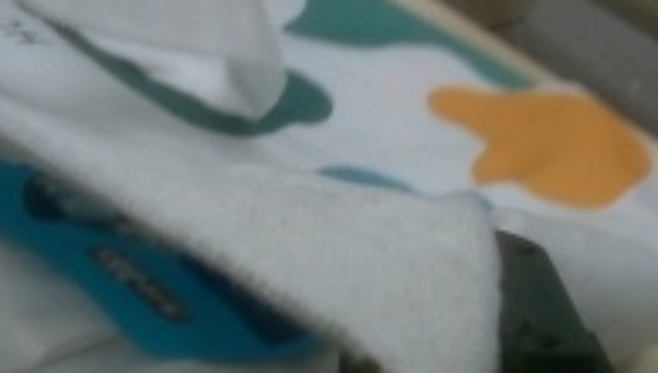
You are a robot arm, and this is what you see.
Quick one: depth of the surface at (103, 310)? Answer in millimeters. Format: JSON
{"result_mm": 252}

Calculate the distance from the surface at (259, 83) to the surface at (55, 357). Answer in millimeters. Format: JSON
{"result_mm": 152}

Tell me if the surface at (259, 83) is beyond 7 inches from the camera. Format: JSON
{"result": true}

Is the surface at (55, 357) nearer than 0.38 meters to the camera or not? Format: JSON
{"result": true}

